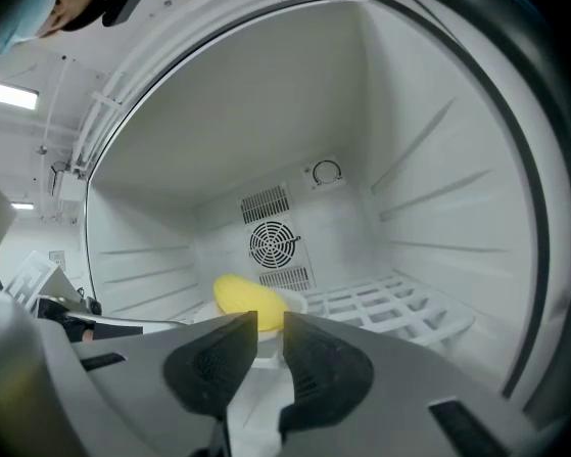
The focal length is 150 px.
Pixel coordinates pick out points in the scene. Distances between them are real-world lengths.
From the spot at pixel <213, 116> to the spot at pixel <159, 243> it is 224 mm.
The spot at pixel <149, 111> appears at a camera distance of 93 mm.
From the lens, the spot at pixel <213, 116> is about 131 mm away.
